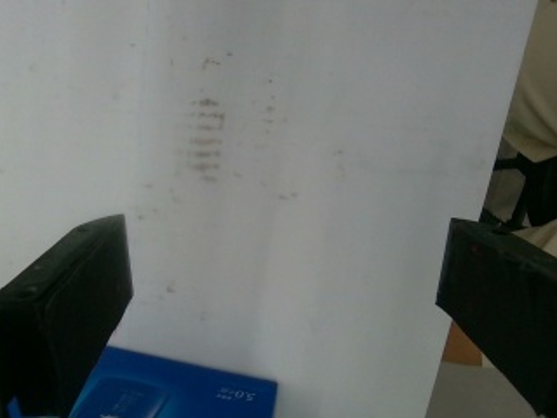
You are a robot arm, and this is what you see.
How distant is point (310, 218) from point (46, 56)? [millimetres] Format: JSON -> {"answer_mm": 281}
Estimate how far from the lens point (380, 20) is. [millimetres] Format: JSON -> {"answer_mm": 305}
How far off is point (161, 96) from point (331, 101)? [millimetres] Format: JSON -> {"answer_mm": 148}
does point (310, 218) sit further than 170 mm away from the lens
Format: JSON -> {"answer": true}
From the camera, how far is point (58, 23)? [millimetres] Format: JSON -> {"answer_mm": 317}
